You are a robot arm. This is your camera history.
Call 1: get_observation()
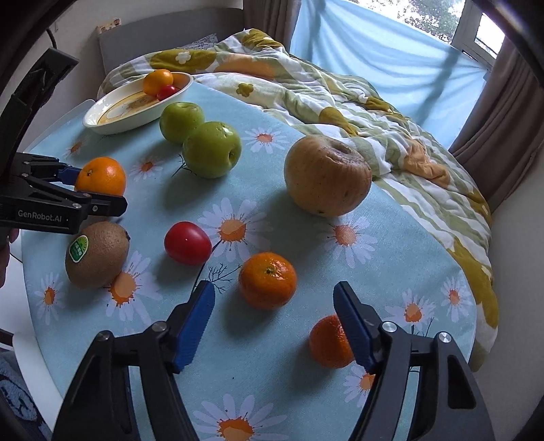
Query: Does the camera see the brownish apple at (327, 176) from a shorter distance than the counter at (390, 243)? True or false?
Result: True.
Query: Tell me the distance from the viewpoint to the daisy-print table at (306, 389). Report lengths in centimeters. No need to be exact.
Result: 11 cm.
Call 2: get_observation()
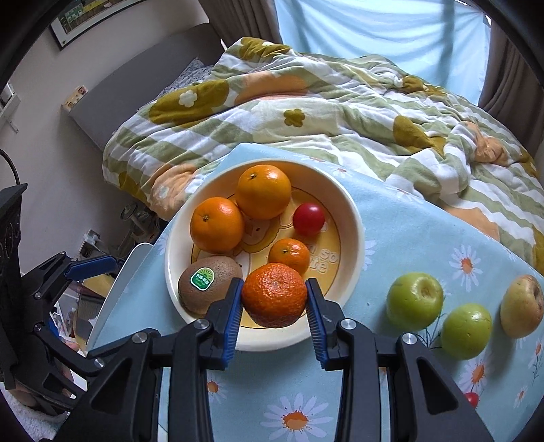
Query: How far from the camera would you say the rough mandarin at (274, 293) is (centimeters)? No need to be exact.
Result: 10 cm.
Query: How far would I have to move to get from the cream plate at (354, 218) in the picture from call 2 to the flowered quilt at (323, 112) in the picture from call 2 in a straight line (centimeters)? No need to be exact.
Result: 49 cm.
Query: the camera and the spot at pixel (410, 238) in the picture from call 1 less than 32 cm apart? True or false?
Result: True.
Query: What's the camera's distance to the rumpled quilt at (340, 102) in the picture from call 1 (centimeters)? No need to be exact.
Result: 76 cm.
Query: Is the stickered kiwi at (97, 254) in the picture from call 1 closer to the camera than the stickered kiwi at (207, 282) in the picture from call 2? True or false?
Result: True.
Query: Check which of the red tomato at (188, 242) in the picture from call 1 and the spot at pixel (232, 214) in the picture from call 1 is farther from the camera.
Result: The spot at pixel (232, 214) in the picture from call 1.
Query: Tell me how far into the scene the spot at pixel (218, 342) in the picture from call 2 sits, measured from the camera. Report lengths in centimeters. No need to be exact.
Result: 7 cm.
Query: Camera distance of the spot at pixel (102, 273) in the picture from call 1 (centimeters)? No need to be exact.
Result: 11 cm.
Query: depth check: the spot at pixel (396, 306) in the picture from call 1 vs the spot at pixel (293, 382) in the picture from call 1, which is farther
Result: The spot at pixel (396, 306) in the picture from call 1.
